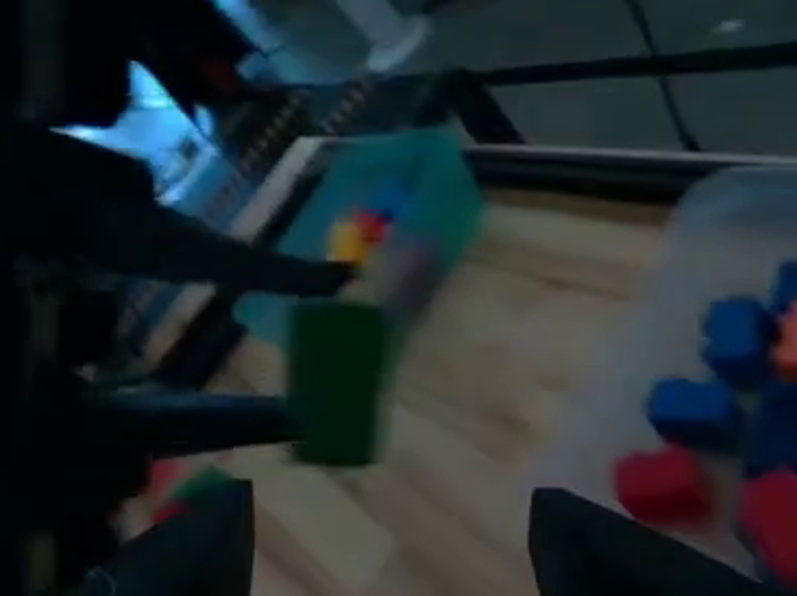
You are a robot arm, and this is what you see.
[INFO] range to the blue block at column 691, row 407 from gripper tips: 242 millimetres
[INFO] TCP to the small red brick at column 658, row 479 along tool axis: 168 millimetres
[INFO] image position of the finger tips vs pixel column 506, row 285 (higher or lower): lower
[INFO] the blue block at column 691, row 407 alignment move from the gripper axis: 143 millimetres to the right, 60 millimetres down
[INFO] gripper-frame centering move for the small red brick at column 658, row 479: 125 millimetres to the right, 85 millimetres down
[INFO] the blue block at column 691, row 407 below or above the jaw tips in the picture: above
